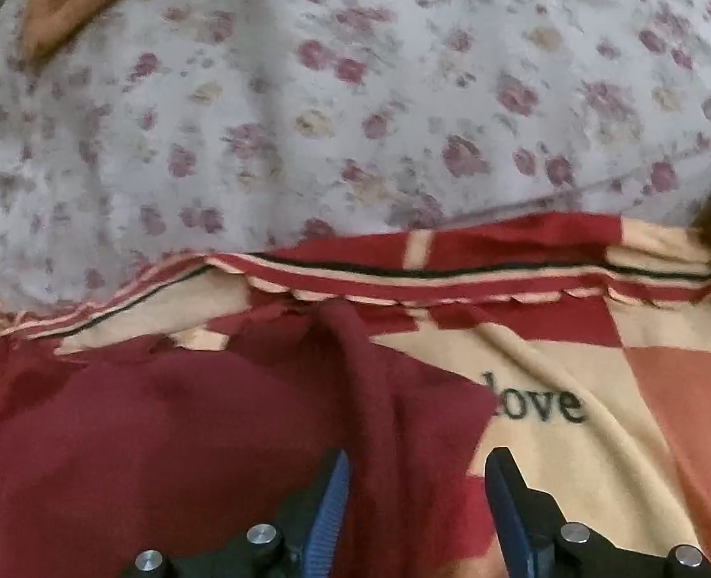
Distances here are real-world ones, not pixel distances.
Operator: Between the point at (164, 540) and the point at (427, 167), how far is it?
Robot: 26.5 centimetres.
Operator: How far is the point at (427, 167) from me, looking through this camera?
Robot: 25.5 centimetres.
Operator: Distance of the point at (164, 540) from the lens?
Robot: 13.6 centimetres.
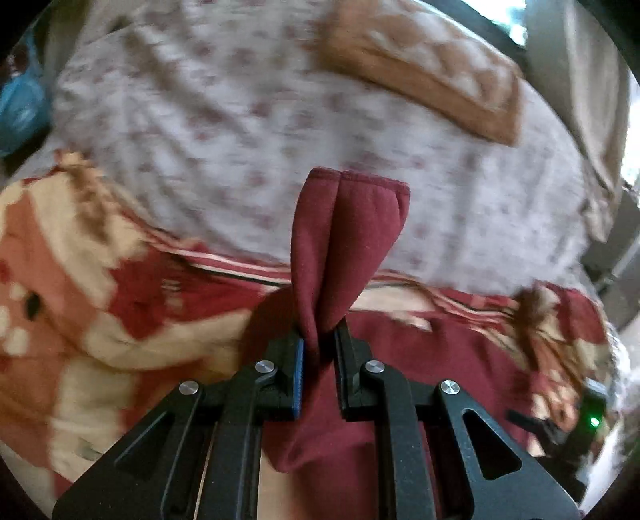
Operator: Between the point at (132, 349) and the point at (352, 124), how far is it?
Robot: 40.5 centimetres.
Operator: How far is the point at (132, 349) from me, looking through this camera?
Robot: 21.2 centimetres.
Operator: Distance of the point at (447, 161) from the lens?
Robot: 34.0 centimetres.
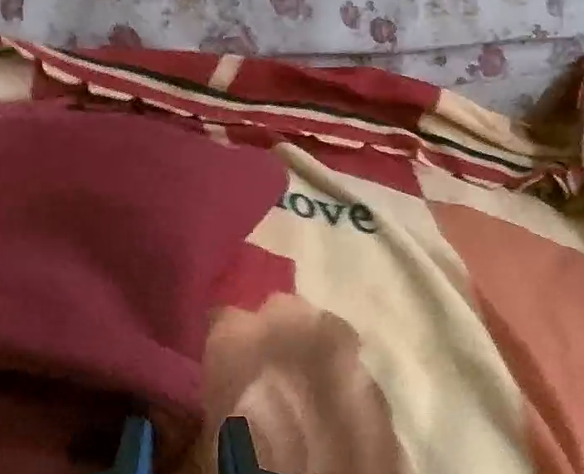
Operator: Between the point at (140, 41) and the point at (4, 76), how far is it?
Robot: 9.8 centimetres.
Operator: How far is the point at (68, 20) from me, looking through this camera?
Robot: 31.3 centimetres.
Operator: Distance of the point at (296, 428) from the lens?
Robot: 15.4 centimetres.
